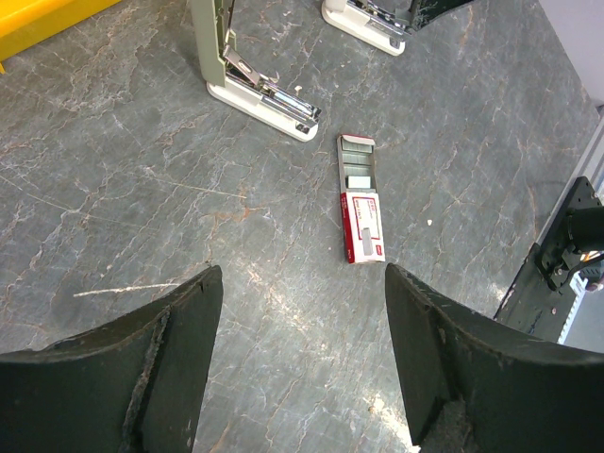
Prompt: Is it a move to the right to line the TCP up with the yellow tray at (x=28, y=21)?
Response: Nope.

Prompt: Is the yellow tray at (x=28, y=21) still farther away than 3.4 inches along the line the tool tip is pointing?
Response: Yep.

